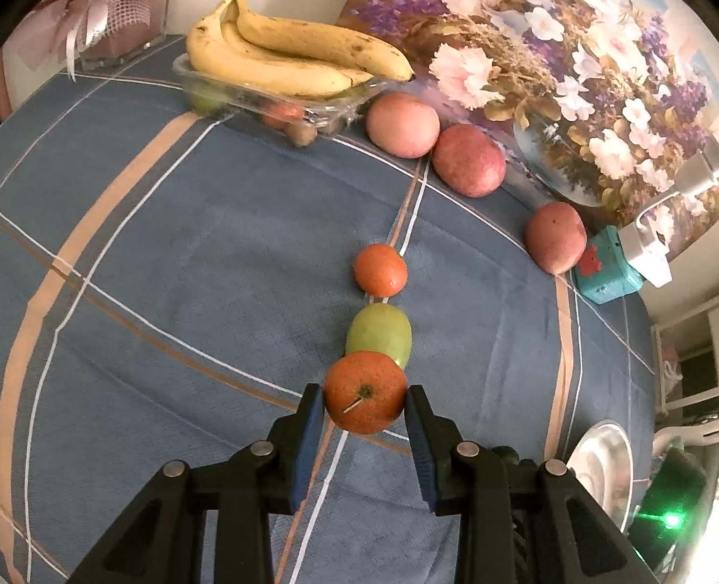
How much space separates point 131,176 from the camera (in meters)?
0.18

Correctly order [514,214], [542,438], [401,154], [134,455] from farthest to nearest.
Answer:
1. [514,214]
2. [401,154]
3. [542,438]
4. [134,455]

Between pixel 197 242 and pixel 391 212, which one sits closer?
pixel 197 242

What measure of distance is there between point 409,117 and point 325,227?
138 mm

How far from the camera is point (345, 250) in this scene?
21.6 centimetres

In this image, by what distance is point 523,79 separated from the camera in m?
0.23

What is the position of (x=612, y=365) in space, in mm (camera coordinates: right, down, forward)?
(358, 97, 300)

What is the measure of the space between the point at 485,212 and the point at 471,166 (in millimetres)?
59

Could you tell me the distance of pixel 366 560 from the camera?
5.32 inches

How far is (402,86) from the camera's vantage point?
0.28 metres

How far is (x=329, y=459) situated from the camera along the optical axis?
0.517 feet

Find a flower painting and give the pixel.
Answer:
(574, 68)

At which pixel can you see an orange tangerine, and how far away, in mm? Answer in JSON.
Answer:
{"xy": [365, 393], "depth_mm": 117}

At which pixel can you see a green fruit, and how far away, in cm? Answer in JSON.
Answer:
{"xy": [380, 333], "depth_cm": 16.5}

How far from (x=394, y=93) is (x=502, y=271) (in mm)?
204

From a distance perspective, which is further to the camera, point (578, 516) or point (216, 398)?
point (216, 398)

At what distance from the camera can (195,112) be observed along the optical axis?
0.732 feet

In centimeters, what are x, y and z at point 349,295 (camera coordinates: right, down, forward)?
(-0.7, 0.2, 20.3)

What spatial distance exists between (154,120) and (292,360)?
0.27m

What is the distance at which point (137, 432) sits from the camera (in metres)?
0.12
